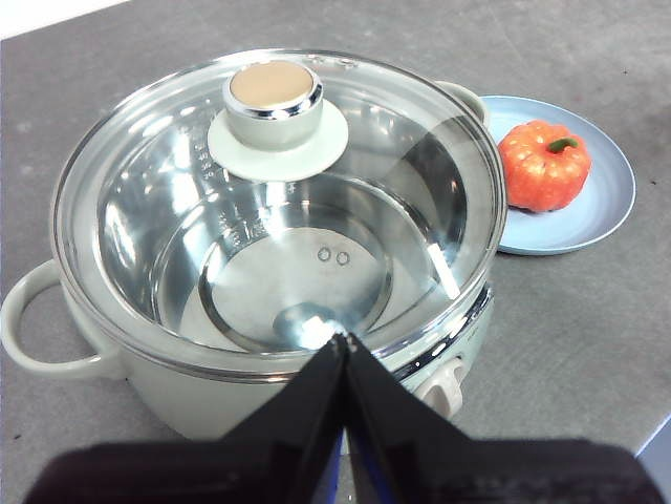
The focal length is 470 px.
- which nearer the spot at pixel 255,16 vs the spot at pixel 287,293: the spot at pixel 287,293
- the spot at pixel 197,183 camera depth: 33.4 cm
- the spot at pixel 30,377 distance to camera: 34.2 cm
- the spot at pixel 217,268 vs the spot at pixel 26,296 closest: the spot at pixel 26,296
